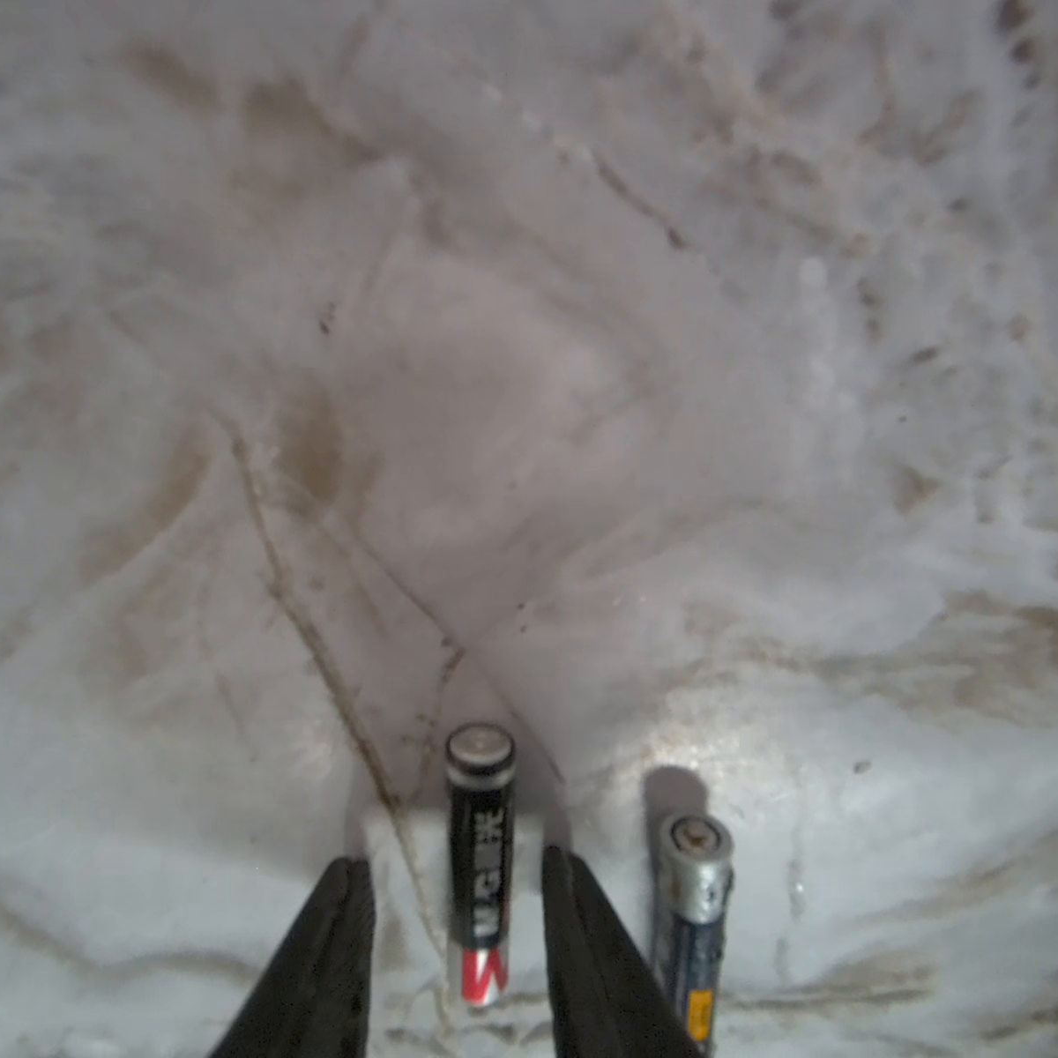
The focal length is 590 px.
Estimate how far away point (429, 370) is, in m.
0.073
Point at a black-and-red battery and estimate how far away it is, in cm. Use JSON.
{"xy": [475, 851], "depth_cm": 8.4}
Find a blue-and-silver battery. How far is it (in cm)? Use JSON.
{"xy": [693, 908], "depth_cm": 8.7}
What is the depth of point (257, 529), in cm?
8.0
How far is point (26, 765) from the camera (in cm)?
9.4
